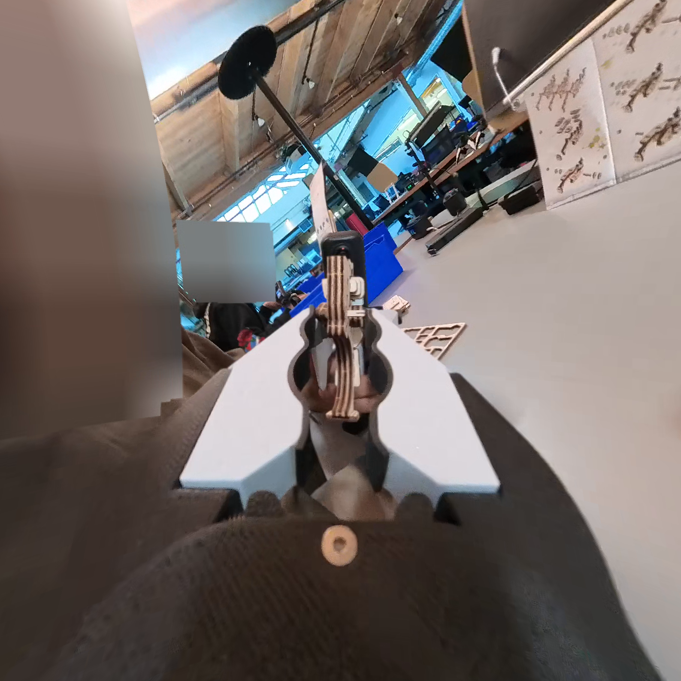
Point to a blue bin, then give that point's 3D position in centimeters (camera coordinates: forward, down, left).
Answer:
[383,265], at (74.1, -18.5, -10.6)

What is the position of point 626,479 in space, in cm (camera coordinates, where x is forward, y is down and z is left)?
(14.1, 6.5, -13.4)

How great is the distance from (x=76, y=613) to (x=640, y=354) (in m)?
0.261

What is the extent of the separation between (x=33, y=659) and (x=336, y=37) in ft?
22.379

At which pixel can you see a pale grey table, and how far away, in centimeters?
(546, 327), 25.5 centimeters

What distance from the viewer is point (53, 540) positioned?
165 mm

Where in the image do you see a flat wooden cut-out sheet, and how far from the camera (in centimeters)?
(435,337), 36.9 centimeters

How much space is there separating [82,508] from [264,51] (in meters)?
2.241

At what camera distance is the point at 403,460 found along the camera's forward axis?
0.222ft

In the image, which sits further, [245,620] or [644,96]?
[644,96]

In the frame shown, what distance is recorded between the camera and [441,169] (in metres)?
2.411

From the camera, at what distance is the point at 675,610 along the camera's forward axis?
10.5cm

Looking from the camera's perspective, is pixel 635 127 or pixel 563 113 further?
pixel 563 113

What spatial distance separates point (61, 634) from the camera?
1.75 inches

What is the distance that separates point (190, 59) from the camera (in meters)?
2.156

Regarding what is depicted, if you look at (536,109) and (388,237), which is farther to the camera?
(388,237)

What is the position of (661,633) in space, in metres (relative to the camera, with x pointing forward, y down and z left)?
(0.104, 0.100, -0.110)

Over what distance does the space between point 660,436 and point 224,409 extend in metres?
0.197

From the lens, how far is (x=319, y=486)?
0.305 meters

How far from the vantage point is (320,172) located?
142.1cm
